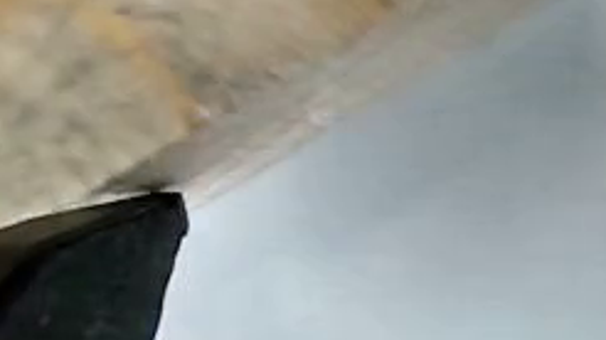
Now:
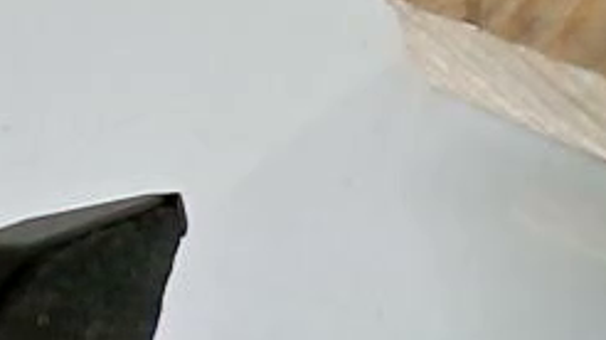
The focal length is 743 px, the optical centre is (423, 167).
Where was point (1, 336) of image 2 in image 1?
on the gripper
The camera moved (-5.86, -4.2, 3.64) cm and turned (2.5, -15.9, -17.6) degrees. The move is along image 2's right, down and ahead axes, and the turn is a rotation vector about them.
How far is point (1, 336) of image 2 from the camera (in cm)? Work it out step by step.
Same point in image 1: it moves with the camera, so can't triangulate
Depth ≈ 6.2 cm
